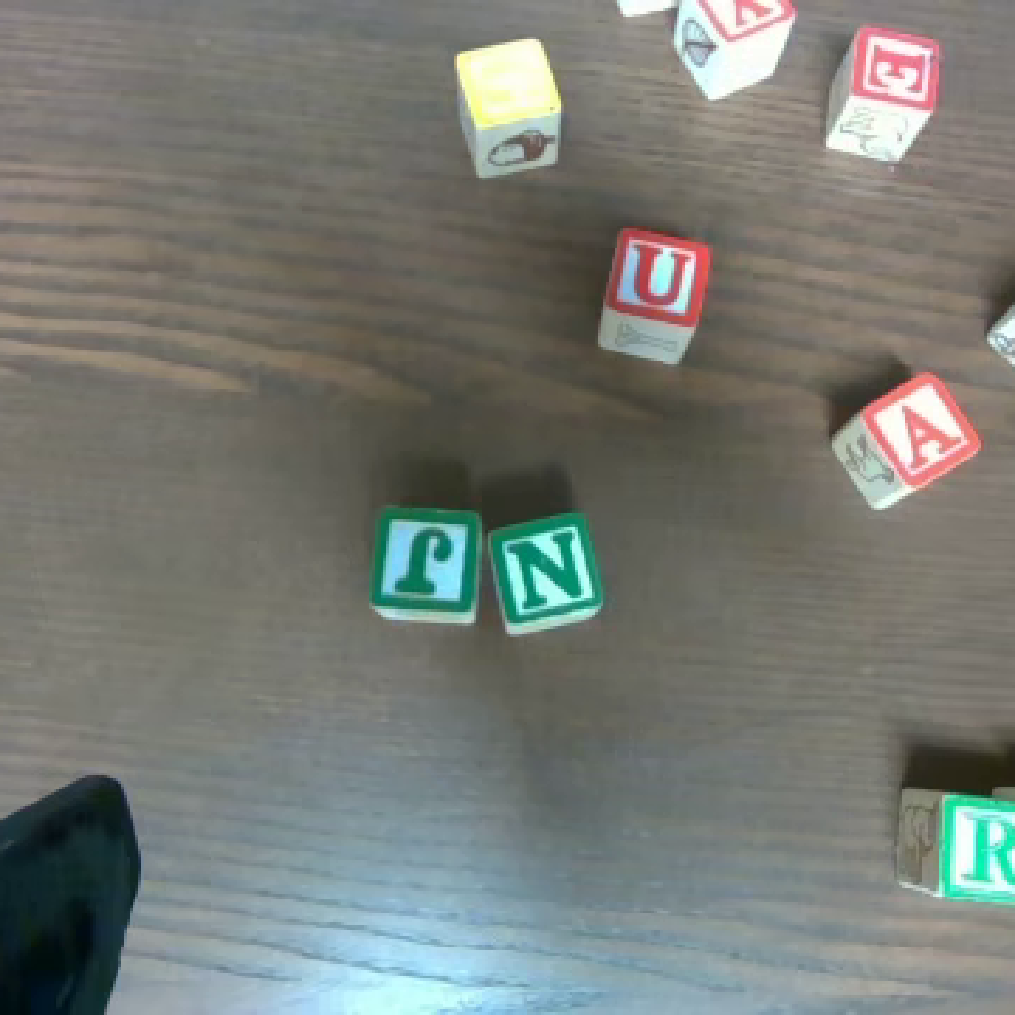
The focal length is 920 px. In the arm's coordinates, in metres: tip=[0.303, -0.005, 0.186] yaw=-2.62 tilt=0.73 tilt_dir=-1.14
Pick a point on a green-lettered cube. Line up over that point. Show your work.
Green-lettered cube: at (424, 559)
Going straight down, the gripper lands at: (519, 782)
Offset right in the picture ~ -0.031 m
Offset up in the picture ~ 0.063 m
Picture right, in the arm's axes = (cos(yaw), sin(yaw)) = (cos(-2.62), sin(-2.62)) = (-0.867, -0.498)
Picture up, in the arm's axes = (-sin(yaw), cos(yaw)) = (0.498, -0.867)
Move = offset right * picture right + offset up * picture up = -0.031 * (-0.867, -0.498) + 0.063 * (0.498, -0.867) = (0.058, -0.039) m
Target = tip + move = (0.303, -0.005) + (0.058, -0.039) = (0.361, -0.044) m
Distance to move = sqrt(0.058**2 + (-0.039)**2) = 0.070 m
Lined up before moving (within 0.02 m)? 0.070 >= 0.02, so no
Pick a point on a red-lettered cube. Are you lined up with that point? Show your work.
Red-lettered cube: at (906, 438)
Going straight down, the gripper lands at: (519, 782)
Offset right in the picture ~ 0.116 m
Offset up in the picture ~ 0.106 m
Picture right, in the arm's axes = (cos(yaw), sin(yaw)) = (cos(-2.62), sin(-2.62)) = (-0.867, -0.498)
Picture up, in the arm's axes = (-sin(yaw), cos(yaw)) = (0.498, -0.867)
Move = offset right * picture right + offset up * picture up = 0.116 * (-0.867, -0.498) + 0.106 * (0.498, -0.867) = (-0.048, -0.150) m
Target = tip + move = (0.303, -0.005) + (-0.048, -0.150) = (0.255, -0.155) m
Distance to move = sqrt((-0.048)**2 + (-0.150)**2) = 0.157 m
Lined up (within 0.02 m)? 0.157 >= 0.02, so no
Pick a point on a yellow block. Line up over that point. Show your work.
Yellow block: at (506, 74)
Going straight down, the gripper lands at: (519, 782)
Offset right in the picture ~ -0.013 m
Offset up in the picture ~ 0.228 m
Picture right, in the arm's axes = (cos(yaw), sin(yaw)) = (cos(-2.62), sin(-2.62)) = (-0.867, -0.498)
Picture up, in the arm's axes = (-sin(yaw), cos(yaw)) = (0.498, -0.867)
Move = offset right * picture right + offset up * picture up = -0.013 * (-0.867, -0.498) + 0.228 * (0.498, -0.867) = (0.125, -0.191) m
Target = tip + move = (0.303, -0.005) + (0.125, -0.191) = (0.428, -0.196) m
Distance to move = sqrt(0.125**2 + (-0.191)**2) = 0.228 m
Lined up before moving (within 0.02 m)? 0.228 >= 0.02, so no
